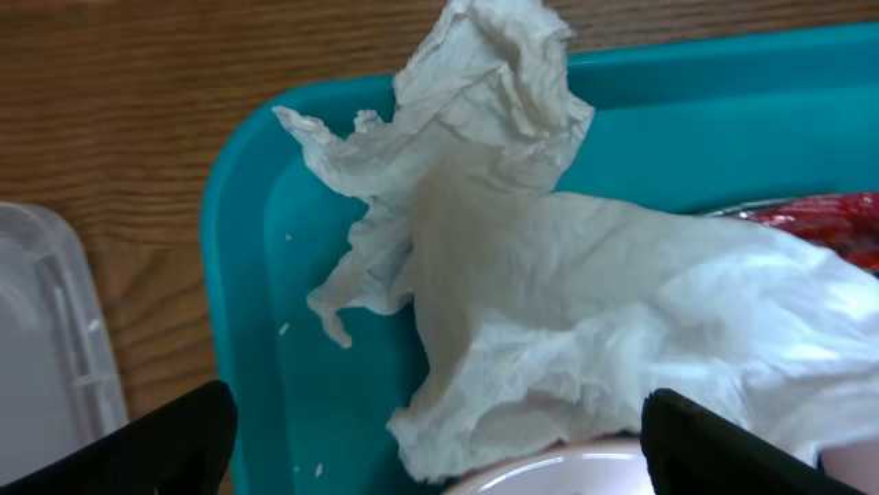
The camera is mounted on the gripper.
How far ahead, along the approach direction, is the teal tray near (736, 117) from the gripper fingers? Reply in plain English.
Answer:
Depth-wise, along the approach, the teal tray near (736, 117) lies in front of the fingers by 2.8in.
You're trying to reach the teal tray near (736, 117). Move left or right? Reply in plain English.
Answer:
To center on the teal tray near (736, 117), the arm must translate right.
